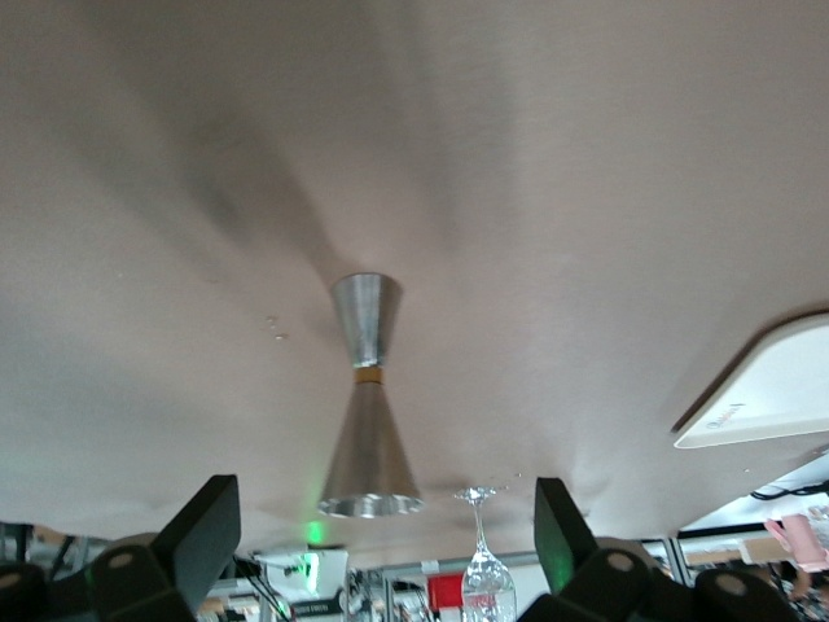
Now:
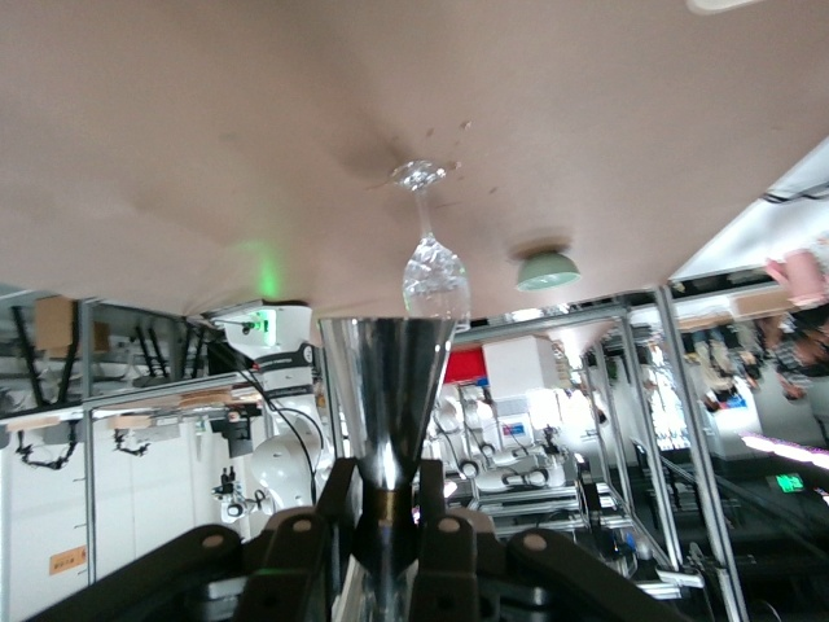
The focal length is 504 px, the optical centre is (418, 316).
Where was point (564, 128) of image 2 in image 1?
[588, 474]
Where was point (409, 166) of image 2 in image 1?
[471, 490]
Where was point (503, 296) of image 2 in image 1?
[521, 542]
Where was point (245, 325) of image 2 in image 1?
[288, 568]
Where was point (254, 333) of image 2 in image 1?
[296, 577]
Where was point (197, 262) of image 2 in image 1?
[275, 528]
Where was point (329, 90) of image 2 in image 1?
[432, 466]
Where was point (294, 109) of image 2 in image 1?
hidden
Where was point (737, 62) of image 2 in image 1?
[711, 451]
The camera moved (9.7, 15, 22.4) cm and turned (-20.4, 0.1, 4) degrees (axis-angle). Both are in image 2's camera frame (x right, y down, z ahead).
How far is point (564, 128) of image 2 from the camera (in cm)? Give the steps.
In image 1: (588, 474)
Lens distortion: small
Without the rotation = (588, 474) rotated by (20.4, -0.1, -4) degrees = (584, 278)
Parallax in y = 278 - 128 = 150 px
Pixels from centre = 278 - 316 = -38 px
Depth = (focal length * move down - pixels from centre * move ahead) / parallax = (504 * 15 - (-38) * 22.4) / 150 = (7560 - (-851.2)) / 150 = 8411.2 / 150 = 56.1 cm
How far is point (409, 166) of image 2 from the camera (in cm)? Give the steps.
In image 1: (471, 490)
Lens distortion: small
Without the rotation = (471, 490) rotated by (20.4, -0.1, -4) degrees = (473, 300)
Parallax in y = 300 - 166 = 134 px
Pixels from centre = 300 - 316 = -16 px
Depth = (focal length * move down - pixels from centre * move ahead) / parallax = (504 * 15 - (-16) * 22.4) / 134 = (7560 - (-358.4)) / 134 = 7918.4 / 134 = 59.1 cm
